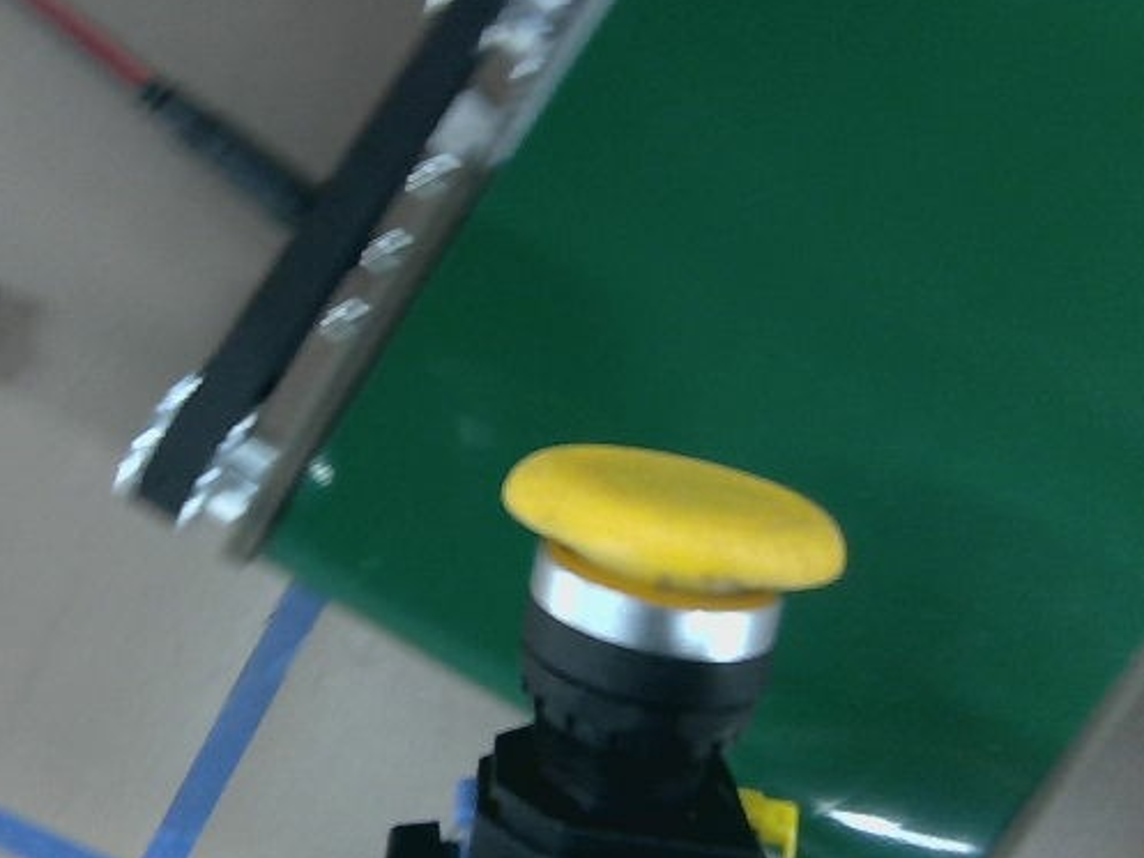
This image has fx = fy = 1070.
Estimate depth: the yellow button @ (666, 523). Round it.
Approx. 13 centimeters.
